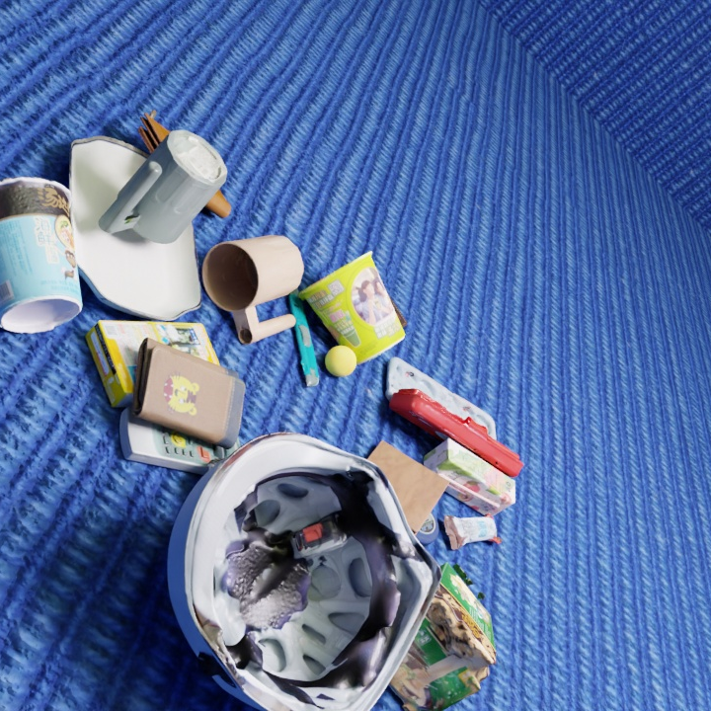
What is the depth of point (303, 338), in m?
1.161
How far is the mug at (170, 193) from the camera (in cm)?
99.7
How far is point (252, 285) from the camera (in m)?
1.069
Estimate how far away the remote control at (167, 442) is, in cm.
91.6
